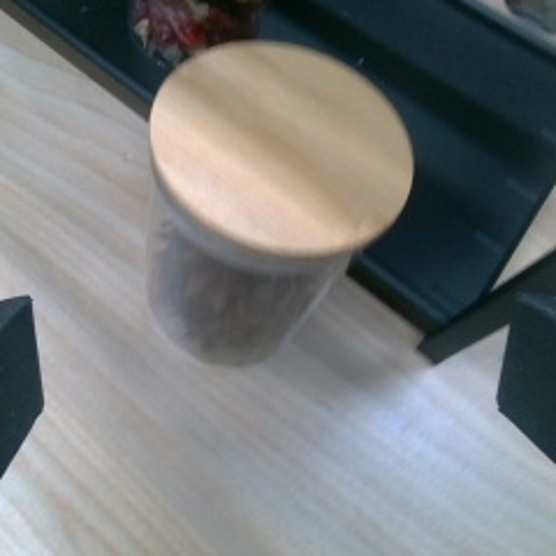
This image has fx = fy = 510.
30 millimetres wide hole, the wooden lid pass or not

no

